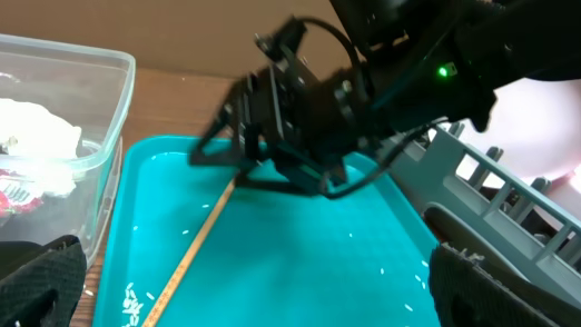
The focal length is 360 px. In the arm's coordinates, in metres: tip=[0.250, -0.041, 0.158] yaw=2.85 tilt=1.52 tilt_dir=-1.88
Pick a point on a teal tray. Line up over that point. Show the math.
Teal tray: pixel (311, 261)
Going straight down, the gripper lands: below the image
Offset right in the image: about 0.086 m
Offset up in the image: about 0.149 m
Image right, in the arm's axes = (cos(yaw), sin(yaw)) = (cos(2.85), sin(2.85)) = (-0.958, 0.287)
Image up, in the arm's axes = (-sin(yaw), cos(yaw)) = (-0.287, -0.958)
Move = offset right * image right + offset up * image up = 0.086 * (-0.958, 0.287) + 0.149 * (-0.287, -0.958) = (-0.125, -0.118) m
New position = tip + move = (0.250, -0.041) + (-0.125, -0.118) = (0.125, -0.159) m
Length of the move = sqrt((-0.125)^2 + (-0.118)^2) = 0.172 m
Already lined up (within 0.02 m)? 0.172 >= 0.02, so no
